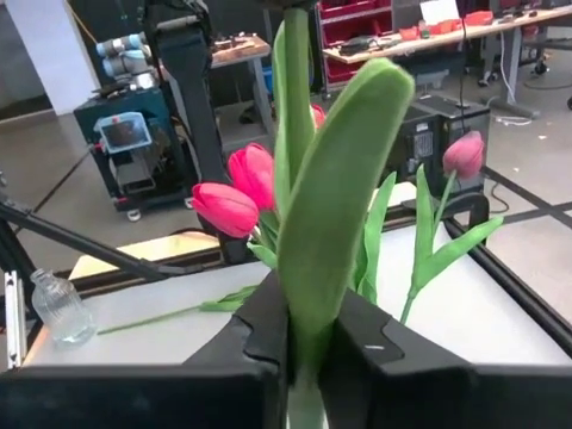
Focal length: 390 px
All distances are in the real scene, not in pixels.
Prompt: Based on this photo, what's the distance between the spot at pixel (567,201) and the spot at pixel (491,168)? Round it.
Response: 0.5 meters

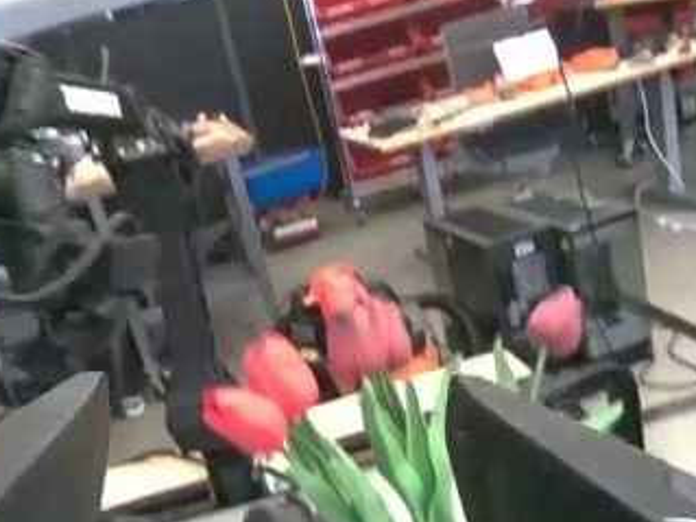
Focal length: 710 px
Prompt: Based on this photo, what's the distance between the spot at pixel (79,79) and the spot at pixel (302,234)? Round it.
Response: 3.7 meters

